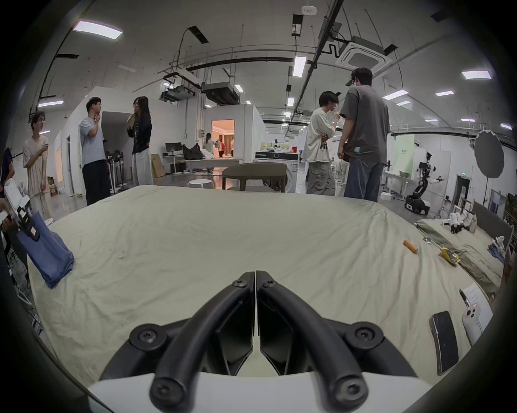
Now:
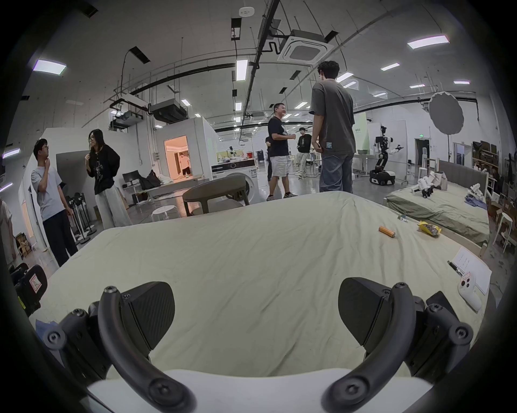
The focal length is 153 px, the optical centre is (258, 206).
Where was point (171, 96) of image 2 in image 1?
[225, 79]
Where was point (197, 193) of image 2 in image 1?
[236, 171]
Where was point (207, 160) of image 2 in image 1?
[250, 146]
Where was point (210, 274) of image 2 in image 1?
[238, 237]
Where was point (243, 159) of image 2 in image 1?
[287, 151]
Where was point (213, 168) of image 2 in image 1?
[257, 154]
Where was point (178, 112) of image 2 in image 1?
[230, 96]
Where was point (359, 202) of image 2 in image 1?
[390, 216]
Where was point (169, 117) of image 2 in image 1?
[221, 98]
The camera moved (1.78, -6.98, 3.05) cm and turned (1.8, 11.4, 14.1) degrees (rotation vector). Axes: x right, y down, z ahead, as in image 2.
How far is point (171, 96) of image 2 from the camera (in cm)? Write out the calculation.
In image 1: (225, 79)
Lens distortion: too large to triangulate
Depth by eye ≈ 591.2 cm
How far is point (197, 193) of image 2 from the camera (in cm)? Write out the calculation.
In image 1: (236, 171)
Lens distortion: small
With the camera's turn undone = (236, 171) rotated by (-1.8, -11.4, -14.1) degrees = (196, 185)
Disparity in y = 185 − 193 = -8 px, too small to triangulate
Depth by eye ≈ 118.2 cm
